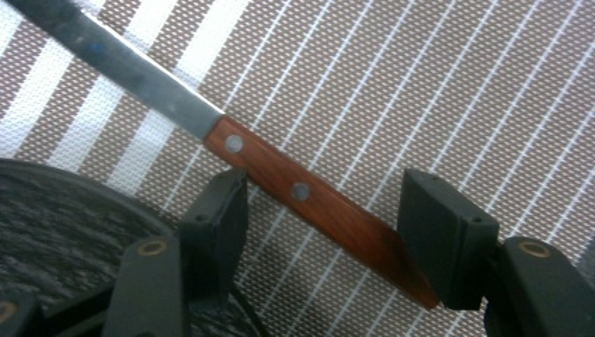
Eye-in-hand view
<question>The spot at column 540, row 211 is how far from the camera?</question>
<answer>That's 4.6 inches.</answer>
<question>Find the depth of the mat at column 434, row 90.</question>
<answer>The camera is 4.5 inches from the mat at column 434, row 90.</answer>
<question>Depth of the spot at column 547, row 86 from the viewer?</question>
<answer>4.5 inches.</answer>
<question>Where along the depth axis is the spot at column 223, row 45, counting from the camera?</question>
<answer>Roughly 4.5 inches.</answer>
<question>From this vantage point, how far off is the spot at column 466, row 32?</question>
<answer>It's roughly 4.4 inches from the lens.</answer>
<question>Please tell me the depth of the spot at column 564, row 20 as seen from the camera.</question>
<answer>Looks like 4.4 inches.</answer>
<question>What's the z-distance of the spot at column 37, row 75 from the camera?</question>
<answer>Around 4.5 inches.</answer>
